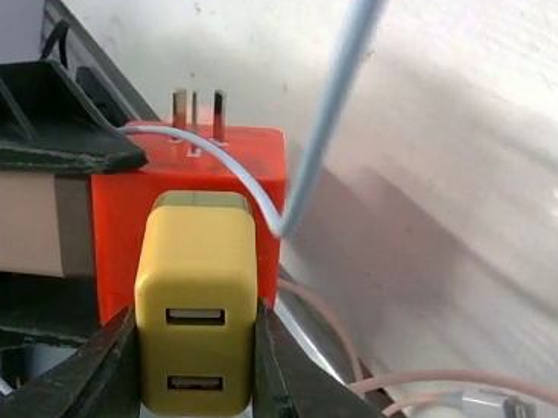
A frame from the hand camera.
Input: Tell me the distance between the surface at (418, 230) and the surface at (525, 35).
Output: about 7.4 cm
Input: Does the surface at (418, 230) lie beyond 43 cm of the camera? True or false?
Output: false
Input: Does the camera see the surface at (415, 149) at a greater distance than the surface at (279, 70)? True or false?
Output: false
Input: In this picture, how far from the camera is the surface at (469, 43)?
Output: about 20.9 cm
Input: Is it more than 40 cm from the camera to the surface at (455, 228)? True or false?
Output: false
